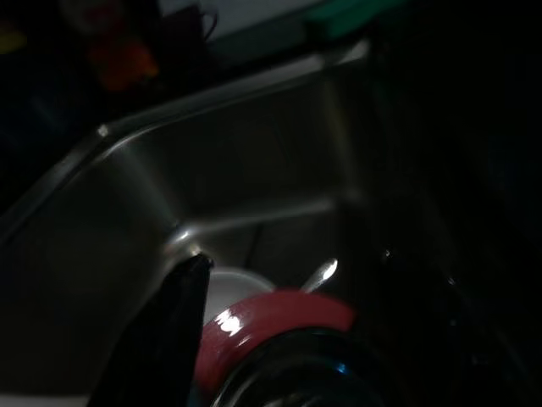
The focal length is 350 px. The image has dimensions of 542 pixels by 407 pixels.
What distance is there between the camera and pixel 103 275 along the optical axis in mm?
420

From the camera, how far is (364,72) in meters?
0.381

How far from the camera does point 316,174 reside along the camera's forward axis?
0.469 meters

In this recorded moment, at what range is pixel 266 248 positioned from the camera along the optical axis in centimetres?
45.7

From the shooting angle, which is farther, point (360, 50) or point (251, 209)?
point (251, 209)

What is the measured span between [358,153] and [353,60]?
0.110m

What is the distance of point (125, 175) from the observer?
1.543 ft

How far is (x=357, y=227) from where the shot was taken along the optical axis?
43.3cm

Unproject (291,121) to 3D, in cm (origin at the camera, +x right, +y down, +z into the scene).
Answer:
(2.3, -10.0, 42.8)

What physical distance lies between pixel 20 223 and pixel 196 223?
23.0cm

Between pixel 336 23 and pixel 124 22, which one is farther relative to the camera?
pixel 124 22

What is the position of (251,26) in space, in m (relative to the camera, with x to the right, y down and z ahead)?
(-0.036, -0.293, 0.574)

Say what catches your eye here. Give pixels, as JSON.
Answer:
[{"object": "red plate", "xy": [272, 319]}]

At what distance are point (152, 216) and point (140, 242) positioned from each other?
1.73 inches

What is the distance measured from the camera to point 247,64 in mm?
432

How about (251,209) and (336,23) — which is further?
(251,209)

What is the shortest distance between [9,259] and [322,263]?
324mm

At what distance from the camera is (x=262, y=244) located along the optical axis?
1.524 feet
